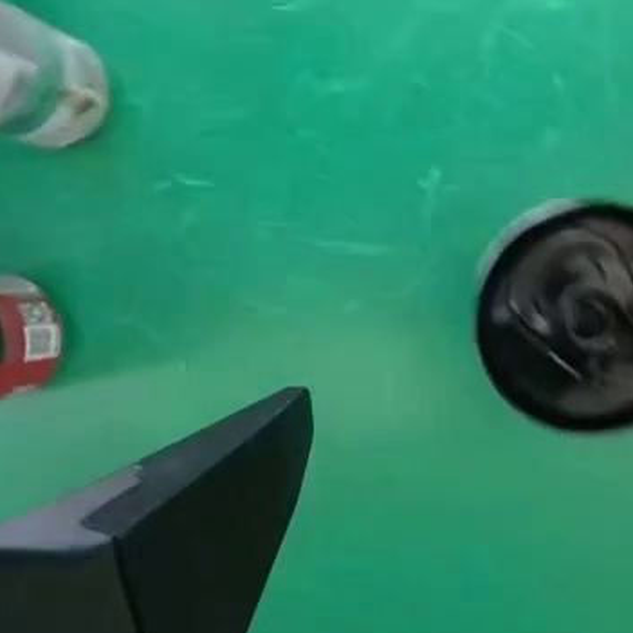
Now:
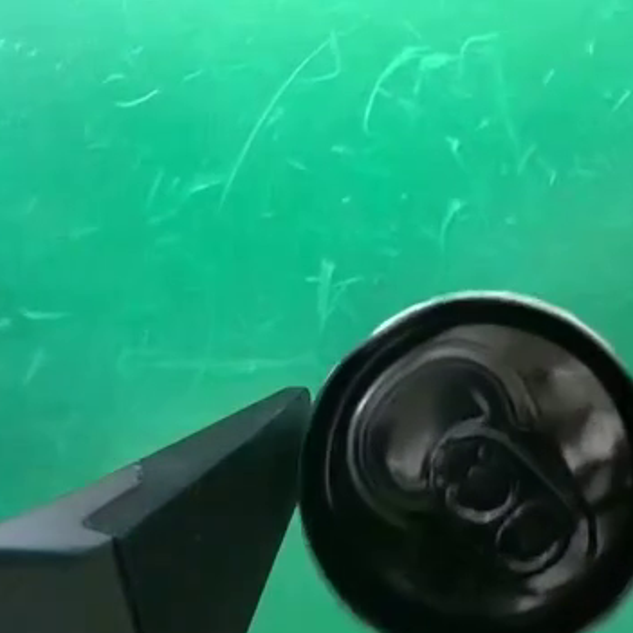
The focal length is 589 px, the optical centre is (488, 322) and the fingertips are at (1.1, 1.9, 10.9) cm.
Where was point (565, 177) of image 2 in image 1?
out of view
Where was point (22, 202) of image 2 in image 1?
[187, 85]
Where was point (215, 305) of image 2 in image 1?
[338, 193]
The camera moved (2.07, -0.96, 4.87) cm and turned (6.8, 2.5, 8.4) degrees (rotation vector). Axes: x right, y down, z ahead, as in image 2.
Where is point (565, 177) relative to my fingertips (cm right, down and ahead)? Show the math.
In image 1: out of view, so can't triangulate
Depth by eye ≈ 24.2 cm
Right of the camera = (x − centre x) × depth / focal length = (565 − 488) × 24.2 / 589 = 3.2 cm
Down from the camera = (y − centre y) × depth / focal length = (177 − 322) × 24.2 / 589 = -6.0 cm
Offset = (right, down, depth) − fingertips = (3.2, -6.0, 24.2) − (1.1, 1.9, 10.9) = (2.1, -7.9, 13.3) cm
Between the fingers? no
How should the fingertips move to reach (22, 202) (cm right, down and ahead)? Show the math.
In image 1: (187, 85)
Lens distortion: small
Corrected for the turn = (187, 85) rotated by (-6.8, -2.5, -8.4) degrees = (139, 205)
Parallax in x = 139 − 22 = 117 px
Pixels from centre = 139 − 488 = -349 px
Depth = (focal length × move right − pixels from centre × move ahead) / parallax = (589 × 2.07 − (-349) × 4.87) / 117 = (1219.23 − (-1699.63)) / 117 = 2918.86 / 117 = 24.9 cm
Right of the camera ≈ -20.0 cm
Down from the camera ≈ -5.1 cm
Offset = (right, down, depth) − fingertips = (-20.0, -5.1, 24.9) − (1.1, 1.9, 10.9) = (-21.1, -7.0, 14.0) cm
Between the fingers? no
